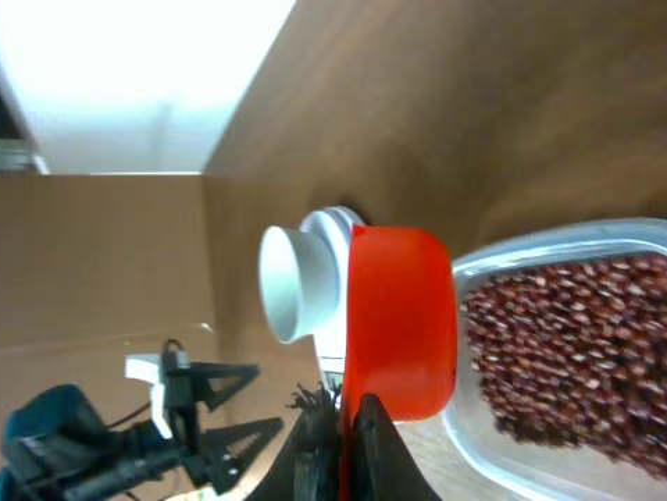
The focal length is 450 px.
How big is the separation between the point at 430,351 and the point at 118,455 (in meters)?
0.443

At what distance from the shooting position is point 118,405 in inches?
43.66

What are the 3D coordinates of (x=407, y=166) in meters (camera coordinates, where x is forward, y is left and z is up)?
(0.400, -0.067, 0.075)

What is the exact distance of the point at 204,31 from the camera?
2.138 feet

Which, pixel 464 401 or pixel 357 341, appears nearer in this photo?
pixel 357 341

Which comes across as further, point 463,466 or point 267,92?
point 267,92

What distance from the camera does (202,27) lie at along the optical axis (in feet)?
2.102

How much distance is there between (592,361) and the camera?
0.673 feet

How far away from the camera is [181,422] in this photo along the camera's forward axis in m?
0.449

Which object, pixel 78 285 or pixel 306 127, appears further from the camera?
pixel 78 285

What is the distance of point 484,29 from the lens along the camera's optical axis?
12.14 inches

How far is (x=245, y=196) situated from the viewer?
0.881 metres

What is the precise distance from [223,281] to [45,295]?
409 mm

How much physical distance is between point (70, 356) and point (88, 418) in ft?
2.568

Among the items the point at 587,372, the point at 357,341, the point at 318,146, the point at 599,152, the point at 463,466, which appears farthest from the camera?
the point at 318,146

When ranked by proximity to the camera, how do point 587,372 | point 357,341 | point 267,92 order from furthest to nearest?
1. point 267,92
2. point 587,372
3. point 357,341

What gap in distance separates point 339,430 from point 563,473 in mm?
186

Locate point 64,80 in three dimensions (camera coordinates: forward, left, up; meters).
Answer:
(0.741, 0.432, 0.275)

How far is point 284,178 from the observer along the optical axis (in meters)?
0.684

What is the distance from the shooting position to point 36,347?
3.485 ft

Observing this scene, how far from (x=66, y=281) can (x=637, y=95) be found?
1.192 metres

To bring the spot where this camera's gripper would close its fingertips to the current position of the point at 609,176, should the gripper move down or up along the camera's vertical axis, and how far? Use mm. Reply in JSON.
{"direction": "up", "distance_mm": 75}

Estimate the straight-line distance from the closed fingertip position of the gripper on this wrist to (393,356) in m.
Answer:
0.017

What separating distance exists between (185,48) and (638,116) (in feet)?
2.114

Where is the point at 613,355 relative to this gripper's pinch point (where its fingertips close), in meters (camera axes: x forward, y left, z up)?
(0.103, -0.123, -0.013)

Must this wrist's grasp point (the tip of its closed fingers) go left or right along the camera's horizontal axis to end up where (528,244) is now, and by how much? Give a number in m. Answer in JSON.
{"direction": "right", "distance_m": 0.084}

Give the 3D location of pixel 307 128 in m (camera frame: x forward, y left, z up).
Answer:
(0.596, 0.033, 0.160)
